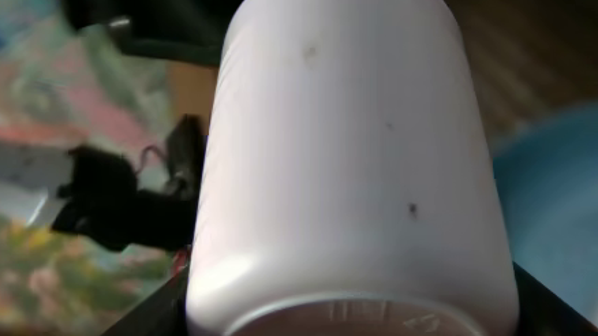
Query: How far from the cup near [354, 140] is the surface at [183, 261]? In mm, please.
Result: 478
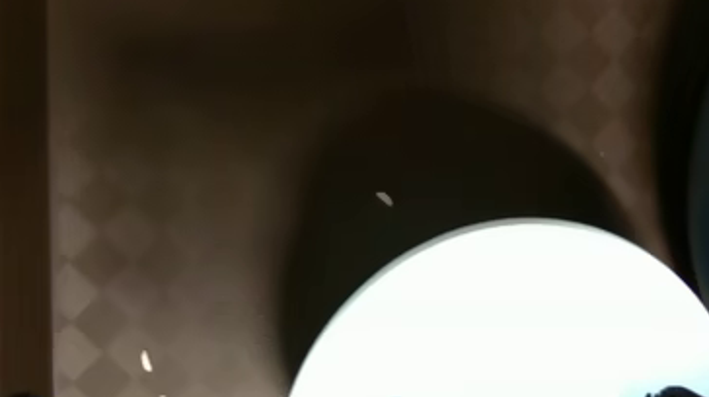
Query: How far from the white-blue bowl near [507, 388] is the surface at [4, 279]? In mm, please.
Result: 153
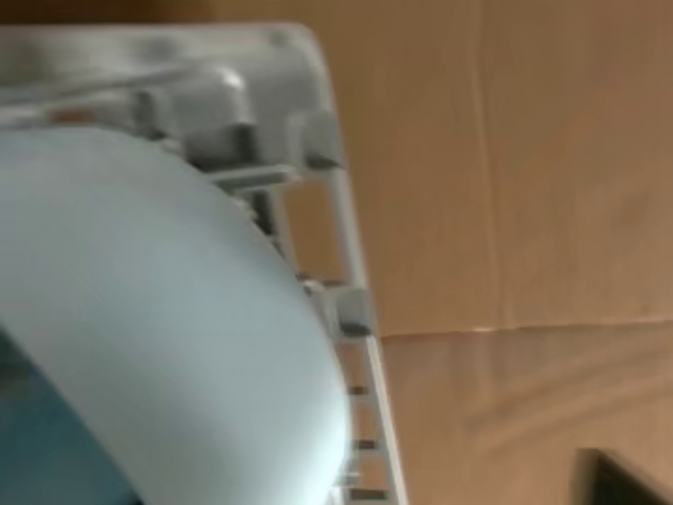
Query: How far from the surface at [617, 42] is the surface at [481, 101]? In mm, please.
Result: 86
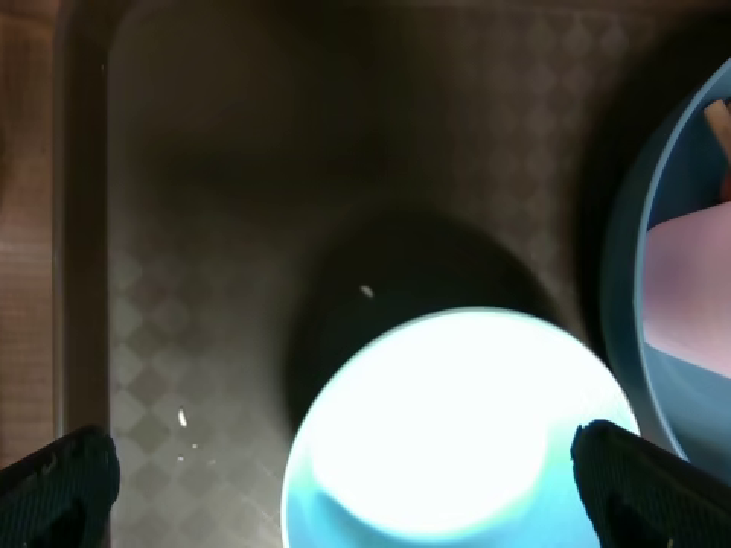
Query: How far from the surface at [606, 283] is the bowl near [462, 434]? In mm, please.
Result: 82
